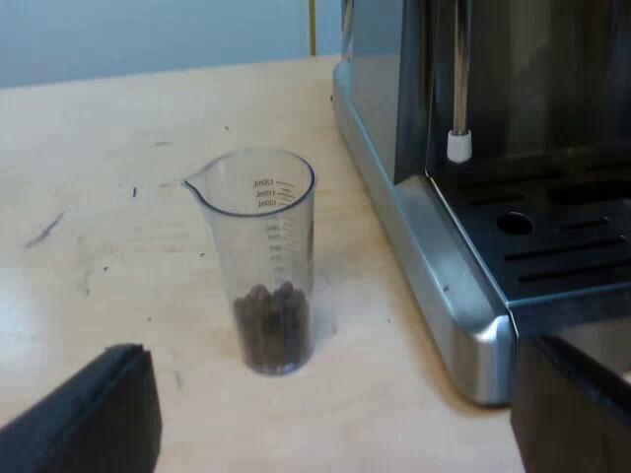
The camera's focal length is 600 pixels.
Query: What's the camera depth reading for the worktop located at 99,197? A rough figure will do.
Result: 446 millimeters.
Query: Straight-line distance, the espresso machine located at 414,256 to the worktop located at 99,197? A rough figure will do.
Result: 251 millimeters.
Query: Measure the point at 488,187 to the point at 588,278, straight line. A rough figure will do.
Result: 82 millimeters.
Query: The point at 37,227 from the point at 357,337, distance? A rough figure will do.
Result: 244 millimeters.
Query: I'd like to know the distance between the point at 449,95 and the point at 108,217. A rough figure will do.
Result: 251 millimeters.
